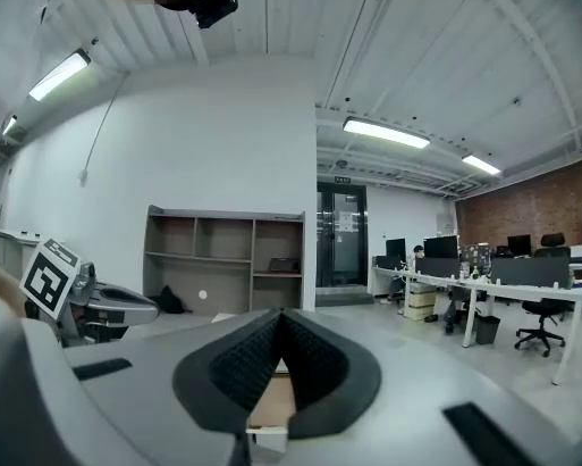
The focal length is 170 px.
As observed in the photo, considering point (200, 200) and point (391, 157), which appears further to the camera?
point (391, 157)

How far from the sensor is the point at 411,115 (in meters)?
1.789

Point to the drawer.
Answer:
[272, 397]

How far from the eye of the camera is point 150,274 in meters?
0.801

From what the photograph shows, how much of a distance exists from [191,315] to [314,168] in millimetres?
1146

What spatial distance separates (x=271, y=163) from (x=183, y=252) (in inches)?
30.28

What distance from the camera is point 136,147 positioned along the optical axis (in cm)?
92.9

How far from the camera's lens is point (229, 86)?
41.11 inches

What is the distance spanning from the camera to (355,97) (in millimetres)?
1683

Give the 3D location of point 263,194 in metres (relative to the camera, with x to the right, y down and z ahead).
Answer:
(-0.161, -0.226, 0.990)

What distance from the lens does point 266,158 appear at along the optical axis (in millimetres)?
1012

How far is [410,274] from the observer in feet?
7.982

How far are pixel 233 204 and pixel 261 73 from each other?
1.158 meters

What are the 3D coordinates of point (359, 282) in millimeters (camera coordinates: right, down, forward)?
(1590, 1155, 3800)

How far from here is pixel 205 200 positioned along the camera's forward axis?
3.124 ft

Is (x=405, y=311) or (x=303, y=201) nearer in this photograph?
(x=303, y=201)

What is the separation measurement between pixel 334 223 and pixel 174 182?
3410 mm

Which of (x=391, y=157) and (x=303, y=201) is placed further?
(x=391, y=157)
